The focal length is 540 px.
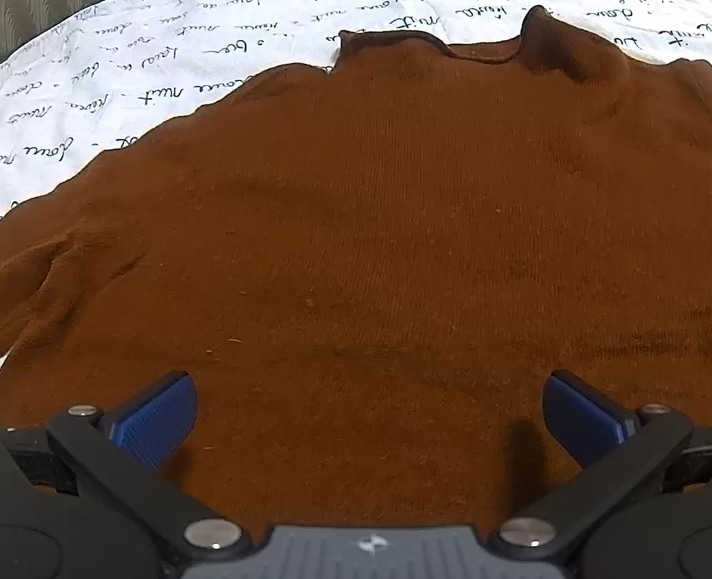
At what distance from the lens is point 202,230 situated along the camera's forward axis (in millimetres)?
247

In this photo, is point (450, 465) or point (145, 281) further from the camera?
point (145, 281)

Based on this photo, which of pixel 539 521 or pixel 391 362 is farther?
pixel 391 362

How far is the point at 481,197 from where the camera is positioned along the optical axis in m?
0.24

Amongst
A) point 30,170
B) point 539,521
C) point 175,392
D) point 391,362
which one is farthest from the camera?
point 30,170

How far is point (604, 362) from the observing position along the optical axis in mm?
172

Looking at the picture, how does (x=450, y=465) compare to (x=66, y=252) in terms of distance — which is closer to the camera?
(x=450, y=465)

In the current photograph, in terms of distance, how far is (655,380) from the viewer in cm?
16.2

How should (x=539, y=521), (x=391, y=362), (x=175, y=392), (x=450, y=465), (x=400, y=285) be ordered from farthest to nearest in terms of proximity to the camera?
(x=400, y=285)
(x=391, y=362)
(x=450, y=465)
(x=175, y=392)
(x=539, y=521)

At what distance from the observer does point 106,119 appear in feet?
1.18

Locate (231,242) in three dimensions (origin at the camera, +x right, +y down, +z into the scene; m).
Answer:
(-0.056, -0.021, 0.238)

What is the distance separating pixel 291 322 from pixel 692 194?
7.76 inches

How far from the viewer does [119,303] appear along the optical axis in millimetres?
222

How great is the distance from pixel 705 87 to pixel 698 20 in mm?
211

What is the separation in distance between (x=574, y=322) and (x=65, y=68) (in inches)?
20.12

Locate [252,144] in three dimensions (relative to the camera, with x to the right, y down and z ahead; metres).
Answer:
(-0.059, -0.082, 0.295)

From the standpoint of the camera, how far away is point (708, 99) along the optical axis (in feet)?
0.89

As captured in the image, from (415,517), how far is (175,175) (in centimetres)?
22.5

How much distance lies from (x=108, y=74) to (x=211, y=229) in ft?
0.89

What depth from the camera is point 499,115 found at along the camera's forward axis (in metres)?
0.29

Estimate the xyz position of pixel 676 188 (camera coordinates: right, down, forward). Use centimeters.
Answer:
(15.7, -4.7, 22.7)

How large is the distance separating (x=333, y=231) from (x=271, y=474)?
0.11 meters

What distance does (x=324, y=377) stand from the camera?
185mm
